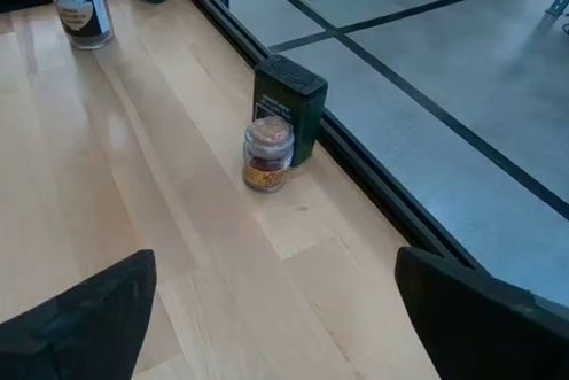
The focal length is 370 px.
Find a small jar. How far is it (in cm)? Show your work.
Pixel: (269, 133)
Edges: (268, 117), (268, 192)
Apparent span = 192 - 117 = 75 px
True span: about 6.3 cm
Distance from the camera = focal length * true span / apparent span = 370 * 6.3 / 75 = 31.1 cm
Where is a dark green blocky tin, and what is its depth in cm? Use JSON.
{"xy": [289, 92], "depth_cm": 29.3}
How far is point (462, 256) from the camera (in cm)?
27.2
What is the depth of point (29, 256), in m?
0.287
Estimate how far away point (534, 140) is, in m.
1.630
